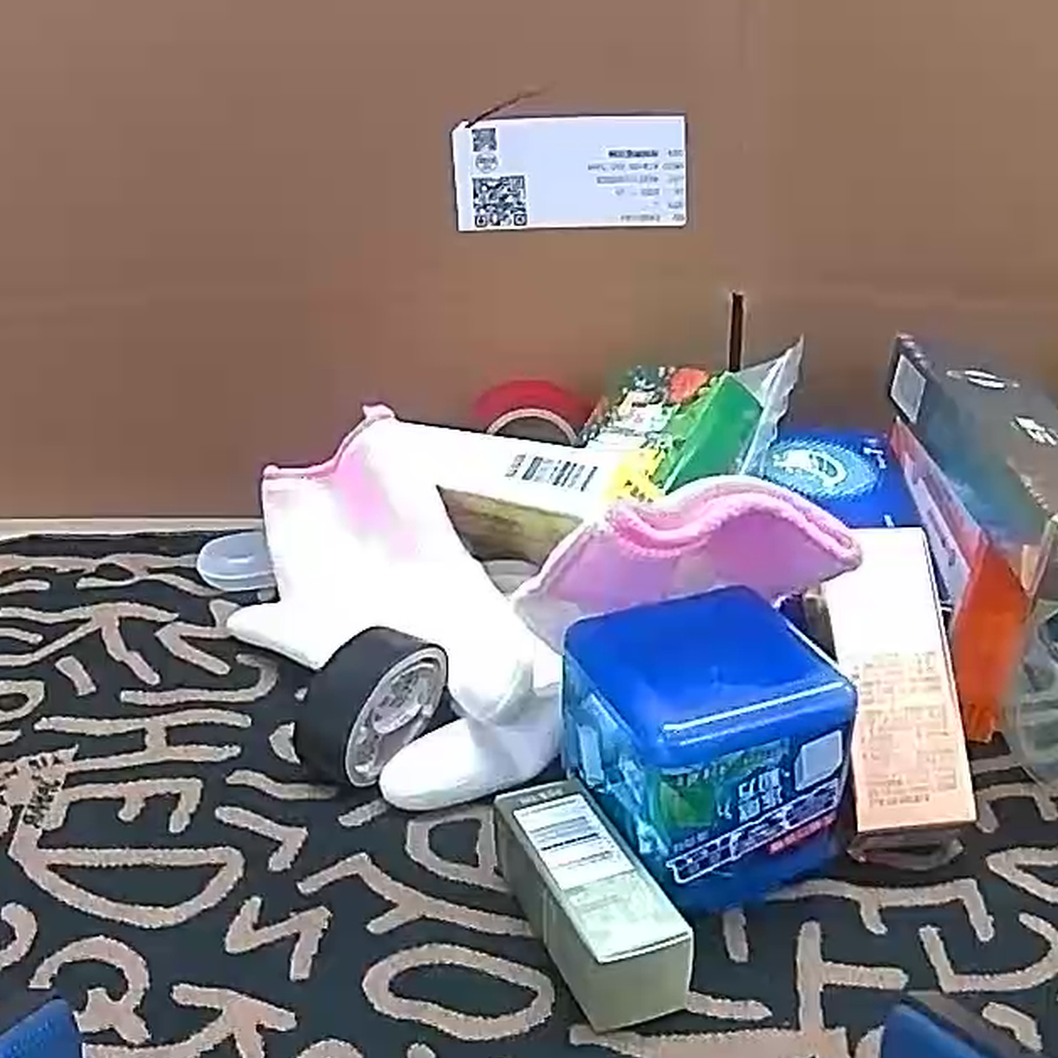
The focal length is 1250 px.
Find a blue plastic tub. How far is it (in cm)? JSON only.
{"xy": [708, 723], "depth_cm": 26.9}
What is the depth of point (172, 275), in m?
0.434
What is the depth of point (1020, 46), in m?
0.359
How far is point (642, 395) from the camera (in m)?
0.410
